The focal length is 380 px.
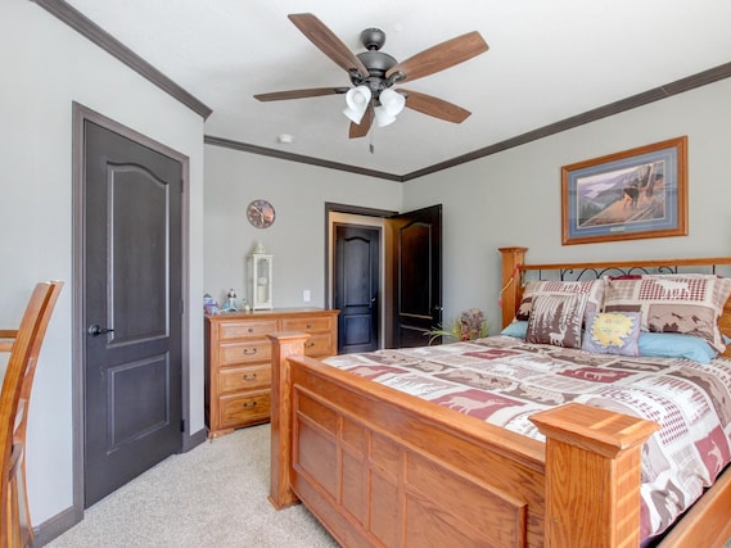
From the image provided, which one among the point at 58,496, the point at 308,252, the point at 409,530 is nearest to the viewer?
the point at 409,530

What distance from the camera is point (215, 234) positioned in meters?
3.63

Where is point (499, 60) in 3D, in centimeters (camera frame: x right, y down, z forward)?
(81, -128, 229)

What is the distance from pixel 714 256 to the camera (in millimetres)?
2319

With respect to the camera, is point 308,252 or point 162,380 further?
point 308,252

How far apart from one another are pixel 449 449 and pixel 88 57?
2594 millimetres

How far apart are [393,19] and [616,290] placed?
81.2 inches

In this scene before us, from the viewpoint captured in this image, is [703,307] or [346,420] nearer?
[346,420]

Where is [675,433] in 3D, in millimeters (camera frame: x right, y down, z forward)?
(1008, 518, 1222)

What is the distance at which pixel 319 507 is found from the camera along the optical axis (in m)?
1.80

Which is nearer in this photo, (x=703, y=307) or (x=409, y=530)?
(x=409, y=530)

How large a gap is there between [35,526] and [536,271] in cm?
359

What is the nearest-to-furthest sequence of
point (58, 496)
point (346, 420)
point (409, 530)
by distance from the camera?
1. point (409, 530)
2. point (346, 420)
3. point (58, 496)

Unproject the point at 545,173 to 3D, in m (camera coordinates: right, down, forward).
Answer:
(1.56, -0.87, 3.28)

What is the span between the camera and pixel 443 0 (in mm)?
1803

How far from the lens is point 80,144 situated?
6.69 ft

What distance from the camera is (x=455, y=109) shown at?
2.25 meters

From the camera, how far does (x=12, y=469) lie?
4.48 feet

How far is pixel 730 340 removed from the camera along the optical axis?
84.8 inches

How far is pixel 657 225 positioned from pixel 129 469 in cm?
377

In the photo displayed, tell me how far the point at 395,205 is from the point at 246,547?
3.89 meters

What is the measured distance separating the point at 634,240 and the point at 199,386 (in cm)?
341

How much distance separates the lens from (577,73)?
242 centimetres
